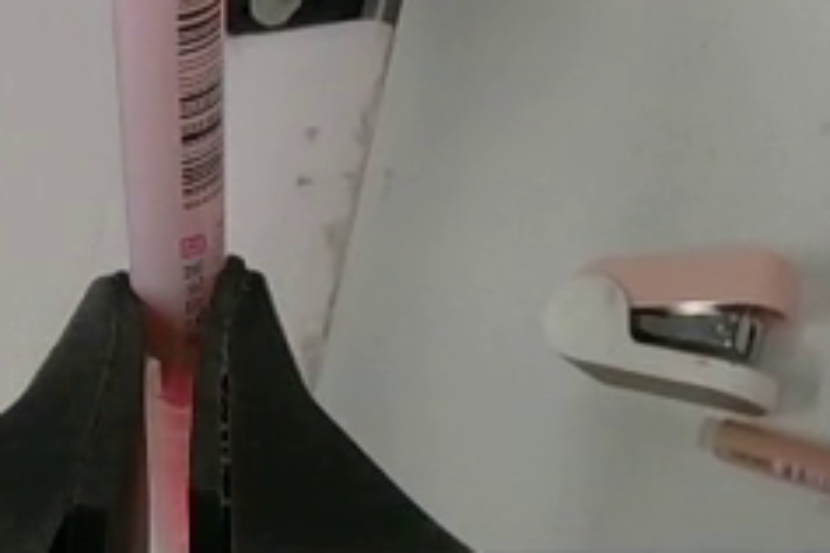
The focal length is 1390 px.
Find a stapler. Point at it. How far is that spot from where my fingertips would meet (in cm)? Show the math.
Where the fingertips would meet: at (189, 308), depth ≈ 14.9 cm
Stapler: at (670, 327), depth ≈ 38.5 cm
Ahead = object depth − fingertip depth = 38.5 − 14.9 = 23.6 cm
Right of the fingertips ≈ 12.5 cm
Down from the fingertips ≈ 3.6 cm
Straight-line distance = √(ahead² + right² + down²) = √(23.6² + 12.5² + 3.6²) = 26.9 cm
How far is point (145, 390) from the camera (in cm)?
10.7
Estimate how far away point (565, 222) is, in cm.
44.7
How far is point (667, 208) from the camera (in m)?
0.425
